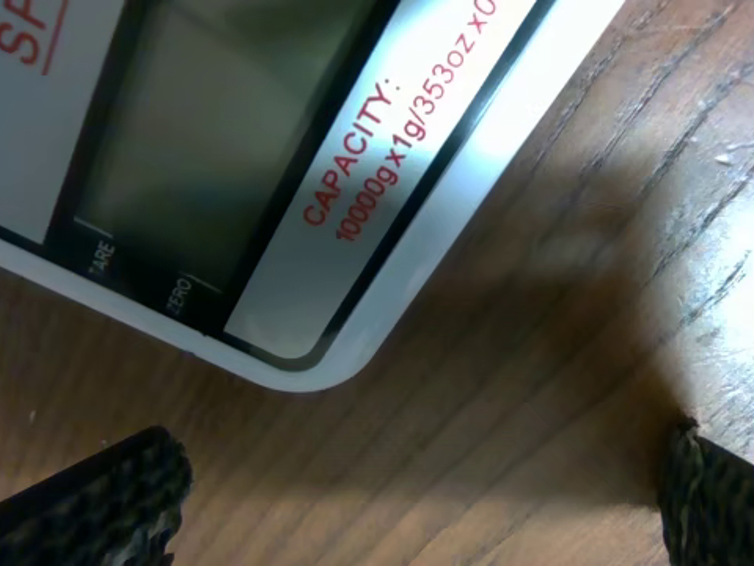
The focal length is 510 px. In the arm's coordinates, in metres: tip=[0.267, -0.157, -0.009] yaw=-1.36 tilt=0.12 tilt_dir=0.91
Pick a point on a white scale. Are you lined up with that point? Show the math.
White scale: pixel (222, 162)
Going straight down, the gripper lands at: (425, 448)
Offset right in the image ≈ -0.024 m
Offset up in the image ≈ 0.057 m
Image right, in the arm's axes = (cos(yaw), sin(yaw)) = (cos(-1.36), sin(-1.36)) = (0.209, -0.978)
Image up, in the arm's axes = (-sin(yaw), cos(yaw)) = (0.978, 0.209)
Move = offset right * image right + offset up * image up = -0.024 * (0.209, -0.978) + 0.057 * (0.978, 0.209) = (0.051, 0.035) m
Target = tip + move = (0.267, -0.157) + (0.051, 0.035) = (0.318, -0.122) m
Distance to move = sqrt(0.051^2 + 0.035^2) = 0.062 m
Lined up (within 0.02 m)? 0.062 >= 0.02, so no
